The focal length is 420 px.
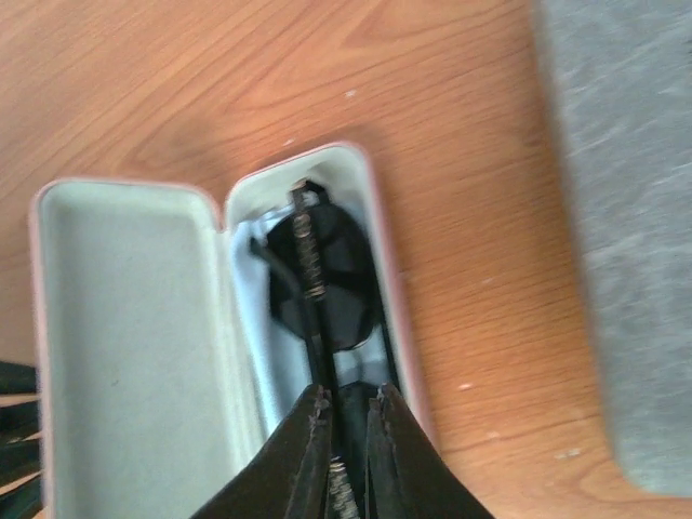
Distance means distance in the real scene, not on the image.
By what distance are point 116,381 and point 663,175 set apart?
183mm

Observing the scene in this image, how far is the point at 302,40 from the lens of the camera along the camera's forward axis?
20.2 centimetres

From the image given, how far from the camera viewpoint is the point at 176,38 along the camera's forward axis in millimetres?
236

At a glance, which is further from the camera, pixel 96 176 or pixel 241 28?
pixel 96 176

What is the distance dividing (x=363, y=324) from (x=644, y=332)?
0.090 metres

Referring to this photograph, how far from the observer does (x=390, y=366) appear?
0.527 feet

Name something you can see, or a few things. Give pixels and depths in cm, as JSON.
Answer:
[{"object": "open case", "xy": [130, 324], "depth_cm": 16.0}, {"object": "black sunglasses", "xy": [325, 283], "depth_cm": 16.3}]

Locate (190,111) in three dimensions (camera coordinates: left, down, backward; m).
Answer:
(0.083, -0.078, -0.225)

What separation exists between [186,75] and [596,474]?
0.257 meters

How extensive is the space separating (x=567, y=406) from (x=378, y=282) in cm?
7.8

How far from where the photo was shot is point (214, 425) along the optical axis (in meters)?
0.171

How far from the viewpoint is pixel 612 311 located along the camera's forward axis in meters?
0.110

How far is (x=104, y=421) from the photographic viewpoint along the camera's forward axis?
0.145 meters

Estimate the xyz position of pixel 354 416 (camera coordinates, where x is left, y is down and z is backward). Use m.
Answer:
(-0.003, 0.059, -0.155)

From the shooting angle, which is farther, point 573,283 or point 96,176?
point 96,176

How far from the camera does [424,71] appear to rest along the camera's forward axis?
17.6 centimetres

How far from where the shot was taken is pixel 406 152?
0.574 ft

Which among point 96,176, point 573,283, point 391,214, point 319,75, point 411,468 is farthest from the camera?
point 96,176
